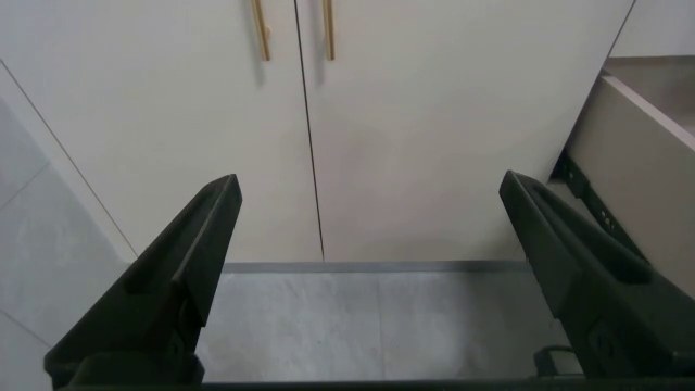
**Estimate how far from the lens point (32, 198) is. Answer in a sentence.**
From where the picture was taken, point (32, 198) is about 0.558 metres away.

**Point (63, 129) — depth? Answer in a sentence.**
Looking through the camera, point (63, 129) is about 0.546 metres away.

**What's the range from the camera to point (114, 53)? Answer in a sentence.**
The photo places point (114, 53) at a depth of 0.468 metres.

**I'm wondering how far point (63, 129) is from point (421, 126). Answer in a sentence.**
Point (421, 126) and point (63, 129) are 0.564 metres apart.

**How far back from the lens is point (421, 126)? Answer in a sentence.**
The estimated depth of point (421, 126) from the camera is 0.558 metres.

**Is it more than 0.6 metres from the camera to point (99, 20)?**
no

